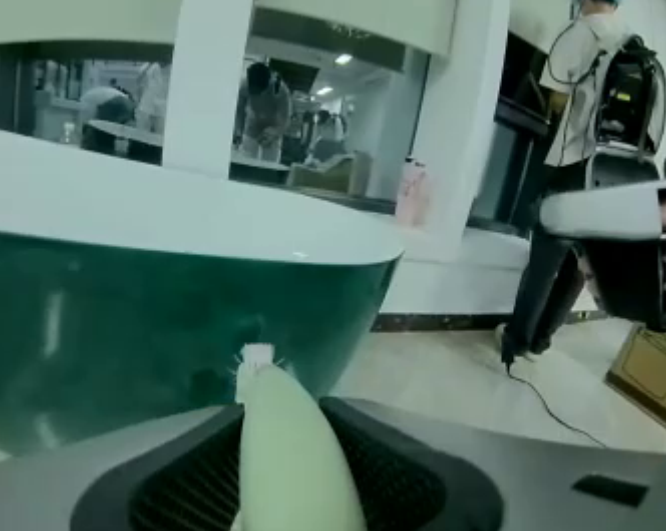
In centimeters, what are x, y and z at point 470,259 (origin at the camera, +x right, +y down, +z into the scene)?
(56.9, -2.1, 123.0)

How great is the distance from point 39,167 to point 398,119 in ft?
4.641

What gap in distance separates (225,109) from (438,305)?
1094 millimetres

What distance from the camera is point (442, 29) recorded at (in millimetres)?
998

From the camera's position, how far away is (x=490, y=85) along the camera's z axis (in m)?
0.967

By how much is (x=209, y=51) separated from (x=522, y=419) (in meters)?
1.465

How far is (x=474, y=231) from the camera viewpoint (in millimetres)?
1475

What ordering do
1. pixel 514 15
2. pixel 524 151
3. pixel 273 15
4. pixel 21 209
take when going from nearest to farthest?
pixel 21 209 → pixel 273 15 → pixel 514 15 → pixel 524 151

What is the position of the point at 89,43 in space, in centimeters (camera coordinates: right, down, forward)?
(-89.5, -85.0, 74.8)

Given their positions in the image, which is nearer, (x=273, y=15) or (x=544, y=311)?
(x=273, y=15)

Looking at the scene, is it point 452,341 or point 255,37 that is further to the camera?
point 452,341

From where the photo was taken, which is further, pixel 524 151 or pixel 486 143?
pixel 524 151

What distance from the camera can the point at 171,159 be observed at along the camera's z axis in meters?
0.770

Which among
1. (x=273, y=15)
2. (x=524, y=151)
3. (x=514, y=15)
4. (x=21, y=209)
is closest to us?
(x=21, y=209)

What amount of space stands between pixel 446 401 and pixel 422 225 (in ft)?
2.190

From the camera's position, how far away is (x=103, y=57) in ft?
2.628

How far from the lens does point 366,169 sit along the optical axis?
141.0 centimetres

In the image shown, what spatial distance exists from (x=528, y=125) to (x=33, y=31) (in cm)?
219.5

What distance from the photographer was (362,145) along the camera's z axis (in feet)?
4.425

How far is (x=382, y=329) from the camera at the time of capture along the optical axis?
4.057ft

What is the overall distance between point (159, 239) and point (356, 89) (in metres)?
1.034

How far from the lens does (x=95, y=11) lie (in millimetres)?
609

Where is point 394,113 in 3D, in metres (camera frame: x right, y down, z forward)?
(0.307, -0.718, 1.348)
